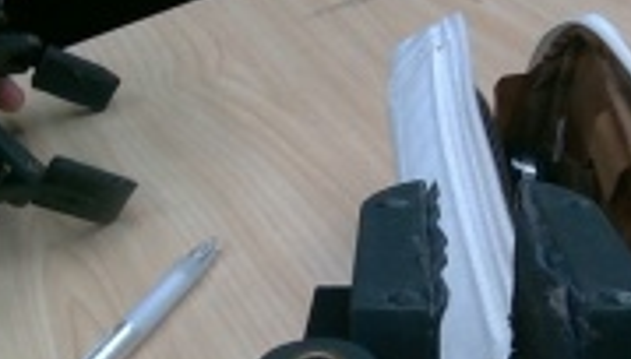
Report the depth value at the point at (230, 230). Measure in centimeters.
The camera is 35.0 centimeters from the point at (230, 230).
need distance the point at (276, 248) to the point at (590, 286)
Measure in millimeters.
266 millimeters or so.
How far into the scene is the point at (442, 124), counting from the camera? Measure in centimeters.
20.0 centimeters from the camera.
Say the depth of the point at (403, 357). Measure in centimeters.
Somewhere near 7.6 centimeters.
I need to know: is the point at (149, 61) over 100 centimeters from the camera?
nope
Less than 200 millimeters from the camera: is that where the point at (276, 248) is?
nope
